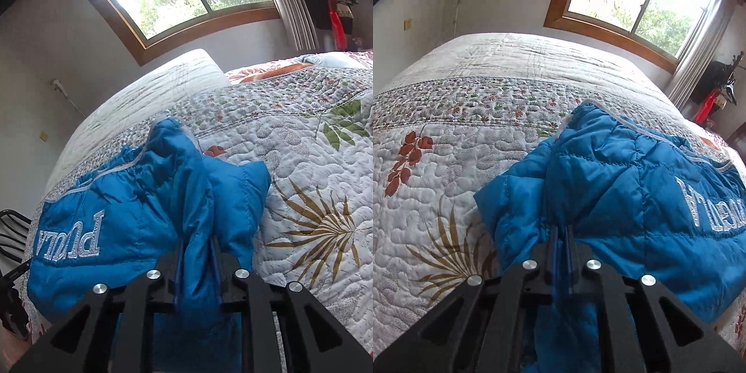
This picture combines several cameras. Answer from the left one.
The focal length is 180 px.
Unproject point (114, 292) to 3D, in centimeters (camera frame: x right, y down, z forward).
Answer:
(-3.5, 4.9, 6.7)

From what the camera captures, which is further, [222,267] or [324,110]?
[324,110]

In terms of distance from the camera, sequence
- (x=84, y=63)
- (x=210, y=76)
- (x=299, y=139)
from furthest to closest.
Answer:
(x=84, y=63) → (x=210, y=76) → (x=299, y=139)

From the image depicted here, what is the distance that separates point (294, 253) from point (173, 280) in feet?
0.346

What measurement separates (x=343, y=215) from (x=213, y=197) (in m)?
0.120

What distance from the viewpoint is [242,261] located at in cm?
10.2

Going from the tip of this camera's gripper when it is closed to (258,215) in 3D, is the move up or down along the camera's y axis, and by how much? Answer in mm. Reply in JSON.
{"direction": "up", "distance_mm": 22}

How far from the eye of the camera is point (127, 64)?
1.319 metres

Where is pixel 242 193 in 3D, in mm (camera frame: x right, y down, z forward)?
(41, 5, 123)

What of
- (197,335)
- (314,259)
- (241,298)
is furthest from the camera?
(314,259)

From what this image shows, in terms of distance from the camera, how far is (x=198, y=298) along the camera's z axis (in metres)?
0.084

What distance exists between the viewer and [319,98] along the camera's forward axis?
8.44 inches

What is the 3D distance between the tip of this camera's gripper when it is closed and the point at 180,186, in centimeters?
4.6

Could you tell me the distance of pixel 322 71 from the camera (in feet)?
0.731

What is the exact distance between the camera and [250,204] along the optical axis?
0.393 ft

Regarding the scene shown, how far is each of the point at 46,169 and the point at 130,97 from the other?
1.216 meters

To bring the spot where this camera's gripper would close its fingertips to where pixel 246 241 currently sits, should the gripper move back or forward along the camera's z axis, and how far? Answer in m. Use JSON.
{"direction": "back", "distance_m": 0.020}

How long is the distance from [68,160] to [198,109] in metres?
0.651

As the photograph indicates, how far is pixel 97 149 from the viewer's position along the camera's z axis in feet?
1.509

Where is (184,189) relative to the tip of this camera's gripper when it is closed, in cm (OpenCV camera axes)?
(-0.9, -4.1, 0.7)

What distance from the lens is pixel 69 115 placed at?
1.546m

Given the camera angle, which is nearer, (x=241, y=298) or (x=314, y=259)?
(x=241, y=298)

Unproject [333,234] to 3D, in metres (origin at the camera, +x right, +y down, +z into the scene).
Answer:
(0.120, 0.037, 0.103)

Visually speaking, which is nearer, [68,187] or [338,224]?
[338,224]

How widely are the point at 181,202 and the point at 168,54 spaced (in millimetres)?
1697

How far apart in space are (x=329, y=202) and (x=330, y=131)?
0.439 ft

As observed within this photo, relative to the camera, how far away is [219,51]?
125.6 centimetres
